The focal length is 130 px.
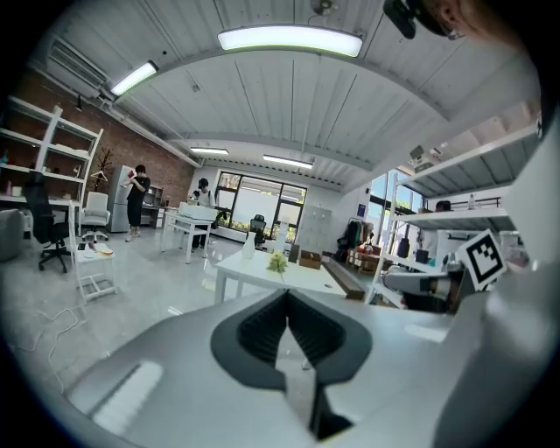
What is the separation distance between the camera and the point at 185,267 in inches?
73.47

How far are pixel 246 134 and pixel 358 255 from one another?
4109 millimetres

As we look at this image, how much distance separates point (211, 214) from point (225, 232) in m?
2.197

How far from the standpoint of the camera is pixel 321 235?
3.987m

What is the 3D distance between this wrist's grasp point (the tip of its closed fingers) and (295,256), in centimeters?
108.1

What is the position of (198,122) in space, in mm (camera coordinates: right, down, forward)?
(-1913, -2283, 2241)

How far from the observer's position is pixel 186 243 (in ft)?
9.600

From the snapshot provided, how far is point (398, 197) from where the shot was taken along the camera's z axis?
4327 mm

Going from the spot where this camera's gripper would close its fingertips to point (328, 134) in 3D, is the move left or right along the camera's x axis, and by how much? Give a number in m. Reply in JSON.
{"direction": "right", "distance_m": 0.824}

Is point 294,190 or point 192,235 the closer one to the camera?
point 192,235

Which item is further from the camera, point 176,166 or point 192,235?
point 176,166

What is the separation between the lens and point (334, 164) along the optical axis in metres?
3.110

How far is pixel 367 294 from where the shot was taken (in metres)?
1.997

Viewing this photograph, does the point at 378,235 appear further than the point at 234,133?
Yes

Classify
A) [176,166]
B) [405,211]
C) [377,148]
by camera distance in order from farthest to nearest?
[405,211] > [176,166] > [377,148]

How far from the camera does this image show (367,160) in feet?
8.138

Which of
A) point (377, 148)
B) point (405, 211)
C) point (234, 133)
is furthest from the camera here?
point (405, 211)

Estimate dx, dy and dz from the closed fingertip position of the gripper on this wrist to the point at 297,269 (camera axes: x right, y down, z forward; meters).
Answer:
(0.101, 0.299, 0.886)

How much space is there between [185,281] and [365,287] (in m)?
3.032

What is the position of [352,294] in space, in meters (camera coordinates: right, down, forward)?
(1.224, 1.252, 2.027)

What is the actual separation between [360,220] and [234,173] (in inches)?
195.08

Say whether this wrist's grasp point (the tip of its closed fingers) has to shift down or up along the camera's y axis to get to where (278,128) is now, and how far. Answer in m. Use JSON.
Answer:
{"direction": "up", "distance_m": 1.926}

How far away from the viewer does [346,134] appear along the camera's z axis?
1.932 meters

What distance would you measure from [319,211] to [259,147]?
2527 millimetres

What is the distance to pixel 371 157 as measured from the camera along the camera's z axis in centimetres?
230.8

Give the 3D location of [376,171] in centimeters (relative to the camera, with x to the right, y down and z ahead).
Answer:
(201.8, -114.5, 239.3)

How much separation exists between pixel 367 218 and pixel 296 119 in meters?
4.253
